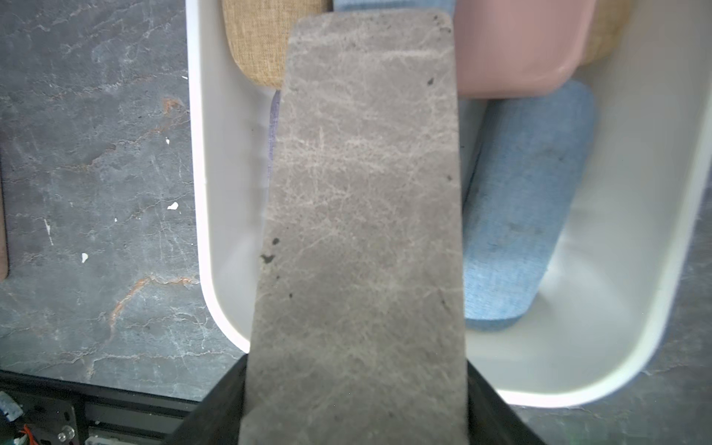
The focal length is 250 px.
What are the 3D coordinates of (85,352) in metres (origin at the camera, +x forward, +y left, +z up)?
(0.268, 0.284, -0.132)

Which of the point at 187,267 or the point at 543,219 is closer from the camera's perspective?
the point at 543,219

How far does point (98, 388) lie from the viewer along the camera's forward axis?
0.893 feet

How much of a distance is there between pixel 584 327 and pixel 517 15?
0.157 metres

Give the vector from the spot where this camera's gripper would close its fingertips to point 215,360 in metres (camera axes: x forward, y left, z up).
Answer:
(0.151, 0.133, -0.077)

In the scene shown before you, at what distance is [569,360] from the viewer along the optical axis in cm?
13.6

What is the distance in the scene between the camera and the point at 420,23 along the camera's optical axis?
0.092 m

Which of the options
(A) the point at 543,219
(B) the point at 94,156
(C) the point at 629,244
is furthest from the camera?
(B) the point at 94,156

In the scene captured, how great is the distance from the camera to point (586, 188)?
15.1 cm

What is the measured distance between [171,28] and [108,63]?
6.8 cm

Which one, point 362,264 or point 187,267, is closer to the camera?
point 362,264

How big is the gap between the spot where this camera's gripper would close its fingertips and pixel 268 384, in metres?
0.036

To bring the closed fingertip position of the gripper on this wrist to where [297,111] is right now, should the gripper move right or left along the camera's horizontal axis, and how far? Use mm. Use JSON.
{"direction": "left", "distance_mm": 19}

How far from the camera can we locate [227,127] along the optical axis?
0.159 m

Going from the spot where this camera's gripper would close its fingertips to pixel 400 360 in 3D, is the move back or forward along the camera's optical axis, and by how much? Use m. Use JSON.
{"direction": "back", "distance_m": 0.028}

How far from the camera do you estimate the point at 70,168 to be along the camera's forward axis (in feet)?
0.782

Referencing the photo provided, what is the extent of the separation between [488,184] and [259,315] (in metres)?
0.144

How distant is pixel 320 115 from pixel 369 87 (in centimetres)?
2.0

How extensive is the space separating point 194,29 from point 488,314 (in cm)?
23.8

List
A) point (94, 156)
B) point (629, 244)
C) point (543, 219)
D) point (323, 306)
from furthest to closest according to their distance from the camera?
point (94, 156) → point (543, 219) → point (629, 244) → point (323, 306)

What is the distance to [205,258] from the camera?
6.01 inches

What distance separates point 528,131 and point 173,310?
323 millimetres

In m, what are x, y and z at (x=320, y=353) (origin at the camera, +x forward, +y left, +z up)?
(0.070, 0.008, -0.034)

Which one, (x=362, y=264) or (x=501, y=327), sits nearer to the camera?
(x=362, y=264)

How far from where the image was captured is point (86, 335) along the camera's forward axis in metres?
0.264

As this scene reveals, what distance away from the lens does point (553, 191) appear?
15.3cm

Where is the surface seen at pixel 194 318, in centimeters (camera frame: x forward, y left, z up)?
(24.3, 15.1, -8.8)
